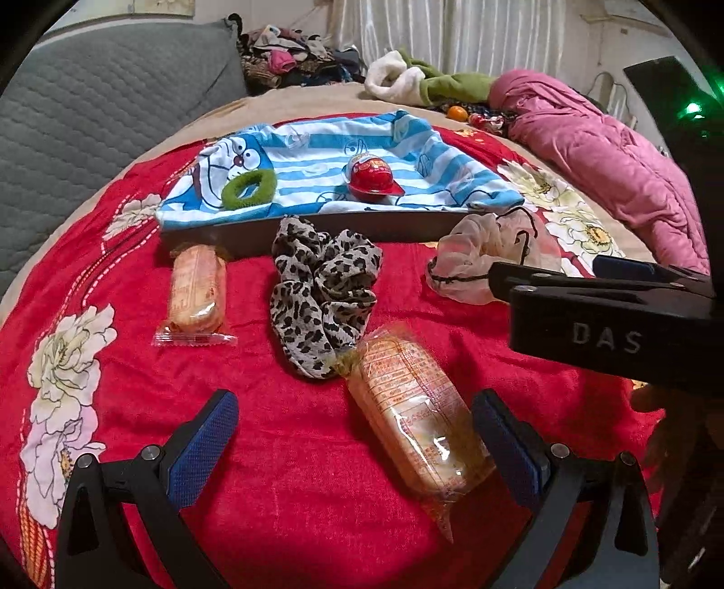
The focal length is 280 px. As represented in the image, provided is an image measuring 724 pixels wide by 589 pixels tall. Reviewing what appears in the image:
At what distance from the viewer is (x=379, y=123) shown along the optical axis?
349 millimetres

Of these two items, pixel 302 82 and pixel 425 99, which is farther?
pixel 302 82

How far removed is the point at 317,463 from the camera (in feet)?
0.365

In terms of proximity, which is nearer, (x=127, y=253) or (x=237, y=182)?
(x=127, y=253)

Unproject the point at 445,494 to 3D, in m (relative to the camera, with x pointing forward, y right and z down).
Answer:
(0.084, 0.033, 0.069)

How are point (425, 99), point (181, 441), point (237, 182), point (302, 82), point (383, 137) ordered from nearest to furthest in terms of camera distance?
point (181, 441), point (237, 182), point (383, 137), point (425, 99), point (302, 82)

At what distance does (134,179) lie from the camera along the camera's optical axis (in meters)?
0.347

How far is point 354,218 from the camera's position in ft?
0.697

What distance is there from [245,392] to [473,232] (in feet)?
0.601

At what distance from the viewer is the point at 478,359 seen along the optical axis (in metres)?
0.151

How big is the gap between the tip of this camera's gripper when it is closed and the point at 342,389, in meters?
0.009

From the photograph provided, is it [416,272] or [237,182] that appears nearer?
[416,272]

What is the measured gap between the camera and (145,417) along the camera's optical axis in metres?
0.119

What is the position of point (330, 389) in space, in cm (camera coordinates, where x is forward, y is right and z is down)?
(13.4, -1.3, 3.9)

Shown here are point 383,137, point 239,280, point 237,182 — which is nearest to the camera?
point 239,280

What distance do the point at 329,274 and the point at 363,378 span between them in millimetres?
66

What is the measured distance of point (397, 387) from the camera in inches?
4.32

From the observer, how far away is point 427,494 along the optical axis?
0.285 feet

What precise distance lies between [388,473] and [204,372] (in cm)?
11.4

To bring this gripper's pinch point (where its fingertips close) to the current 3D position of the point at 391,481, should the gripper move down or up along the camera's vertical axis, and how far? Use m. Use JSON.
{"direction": "down", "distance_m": 0.040}

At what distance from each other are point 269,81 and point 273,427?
5.997ft

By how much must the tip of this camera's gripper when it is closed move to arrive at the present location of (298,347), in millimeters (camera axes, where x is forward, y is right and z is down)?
(8, -30, -16)

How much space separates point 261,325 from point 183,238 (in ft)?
0.377

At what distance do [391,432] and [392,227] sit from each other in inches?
6.63

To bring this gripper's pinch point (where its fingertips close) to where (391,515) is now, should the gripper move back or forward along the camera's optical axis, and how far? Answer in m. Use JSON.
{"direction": "back", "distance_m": 0.036}

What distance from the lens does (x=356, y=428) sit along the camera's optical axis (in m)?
0.122

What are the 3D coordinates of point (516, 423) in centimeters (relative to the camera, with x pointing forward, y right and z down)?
(7.8, 5.4, 3.8)
